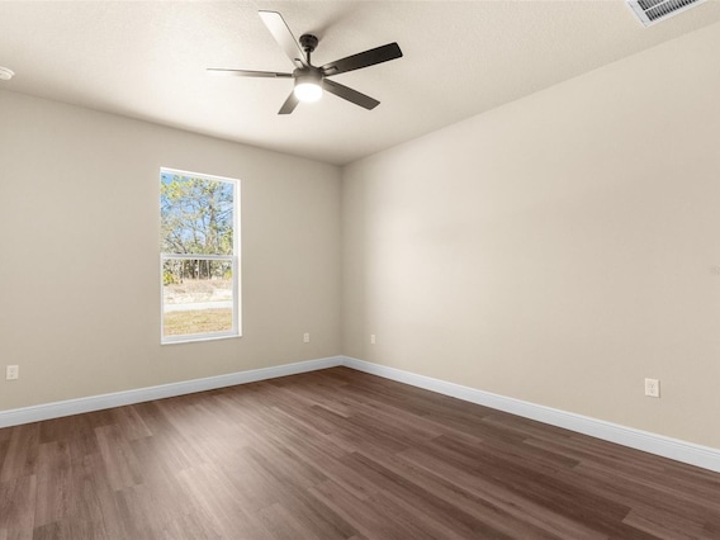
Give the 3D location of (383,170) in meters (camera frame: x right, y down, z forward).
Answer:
(0.30, -1.29, 4.89)

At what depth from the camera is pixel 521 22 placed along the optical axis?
2432mm

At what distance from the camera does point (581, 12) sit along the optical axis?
7.75 feet

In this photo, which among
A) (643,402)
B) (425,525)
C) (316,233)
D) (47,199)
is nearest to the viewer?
(425,525)

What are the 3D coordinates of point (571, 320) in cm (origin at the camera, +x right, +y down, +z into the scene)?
(173, 41, 315)

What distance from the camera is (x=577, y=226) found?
312 centimetres

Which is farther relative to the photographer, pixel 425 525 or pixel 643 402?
pixel 643 402

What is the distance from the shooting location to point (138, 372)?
377cm

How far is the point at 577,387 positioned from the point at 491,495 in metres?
1.41

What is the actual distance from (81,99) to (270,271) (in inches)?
100

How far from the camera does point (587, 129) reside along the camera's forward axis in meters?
3.07

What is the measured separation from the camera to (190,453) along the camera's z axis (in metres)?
2.65

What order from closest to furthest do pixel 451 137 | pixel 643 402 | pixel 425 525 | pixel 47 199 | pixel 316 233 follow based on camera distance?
pixel 425 525 < pixel 643 402 < pixel 47 199 < pixel 451 137 < pixel 316 233

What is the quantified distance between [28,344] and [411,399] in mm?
3550

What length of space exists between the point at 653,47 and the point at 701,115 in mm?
613

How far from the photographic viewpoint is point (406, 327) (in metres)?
4.55

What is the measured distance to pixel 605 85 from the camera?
2.97 m

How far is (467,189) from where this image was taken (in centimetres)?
393

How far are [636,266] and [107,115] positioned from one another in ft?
15.8

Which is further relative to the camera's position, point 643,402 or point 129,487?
point 643,402

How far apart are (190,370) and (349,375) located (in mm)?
1899

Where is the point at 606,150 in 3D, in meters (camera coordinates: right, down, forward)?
(1.90, -0.93, 2.97)

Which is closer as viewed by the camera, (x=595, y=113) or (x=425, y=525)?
(x=425, y=525)
